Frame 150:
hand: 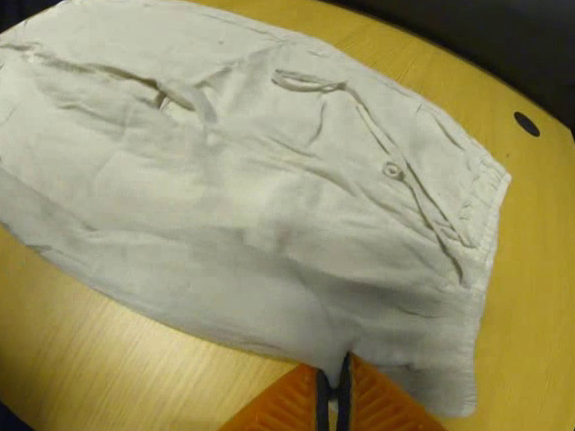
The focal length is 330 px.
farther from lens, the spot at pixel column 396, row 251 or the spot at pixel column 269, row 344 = the spot at pixel column 396, row 251
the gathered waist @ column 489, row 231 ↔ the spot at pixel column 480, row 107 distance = 288 mm
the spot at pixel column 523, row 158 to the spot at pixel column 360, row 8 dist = 447 mm
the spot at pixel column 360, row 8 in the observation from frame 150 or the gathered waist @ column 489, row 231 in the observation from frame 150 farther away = the spot at pixel column 360, row 8 in the observation from frame 150
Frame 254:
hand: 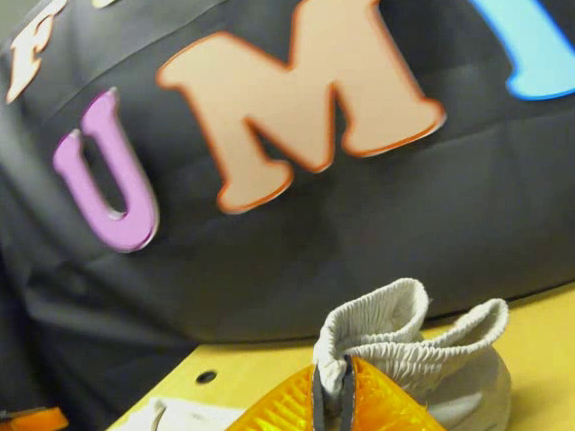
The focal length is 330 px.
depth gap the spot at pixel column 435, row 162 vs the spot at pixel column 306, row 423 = 334 mm
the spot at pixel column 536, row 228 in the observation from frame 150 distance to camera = 286 mm
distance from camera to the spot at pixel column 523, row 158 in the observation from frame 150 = 356 mm
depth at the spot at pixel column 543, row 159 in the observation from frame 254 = 360 mm
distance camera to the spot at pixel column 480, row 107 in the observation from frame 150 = 402 mm
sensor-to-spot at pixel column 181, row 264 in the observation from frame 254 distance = 611 mm
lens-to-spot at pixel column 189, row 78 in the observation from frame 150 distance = 305 mm
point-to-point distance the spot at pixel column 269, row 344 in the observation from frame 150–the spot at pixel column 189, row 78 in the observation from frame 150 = 296 mm
